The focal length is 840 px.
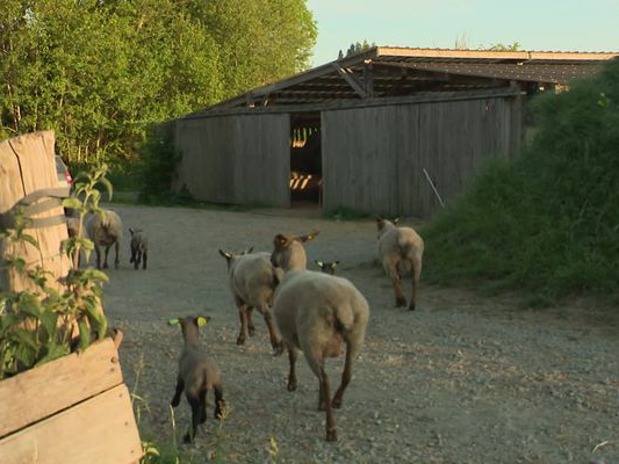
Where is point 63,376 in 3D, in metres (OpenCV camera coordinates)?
(-1.05, 0.62, 3.60)

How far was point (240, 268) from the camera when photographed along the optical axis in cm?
814

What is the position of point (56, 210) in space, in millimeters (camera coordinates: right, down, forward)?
(-1173, -100, 3918)

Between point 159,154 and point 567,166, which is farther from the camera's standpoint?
point 159,154

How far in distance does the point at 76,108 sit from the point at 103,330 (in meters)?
31.6

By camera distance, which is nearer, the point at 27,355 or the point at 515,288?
the point at 27,355

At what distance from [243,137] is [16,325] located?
21.3m

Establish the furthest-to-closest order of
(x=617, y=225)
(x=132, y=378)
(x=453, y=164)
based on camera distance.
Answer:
(x=453, y=164), (x=617, y=225), (x=132, y=378)

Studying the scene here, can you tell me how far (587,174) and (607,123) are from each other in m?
0.70

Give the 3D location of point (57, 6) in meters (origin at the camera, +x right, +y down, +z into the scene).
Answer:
(-9.87, -8.85, 33.11)

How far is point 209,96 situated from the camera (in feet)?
133

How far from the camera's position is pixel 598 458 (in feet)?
16.6

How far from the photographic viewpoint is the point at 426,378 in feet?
22.5

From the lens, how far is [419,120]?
1914 centimetres

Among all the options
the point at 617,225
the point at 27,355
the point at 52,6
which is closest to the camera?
the point at 27,355

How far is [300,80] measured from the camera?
22.6 m

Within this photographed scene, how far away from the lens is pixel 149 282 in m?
12.0

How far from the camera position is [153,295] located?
10963 mm

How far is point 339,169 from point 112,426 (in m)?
17.9

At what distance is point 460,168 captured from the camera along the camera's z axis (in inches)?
717

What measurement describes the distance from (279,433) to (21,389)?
8.25ft

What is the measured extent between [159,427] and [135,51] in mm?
32909

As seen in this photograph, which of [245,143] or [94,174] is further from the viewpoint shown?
[245,143]
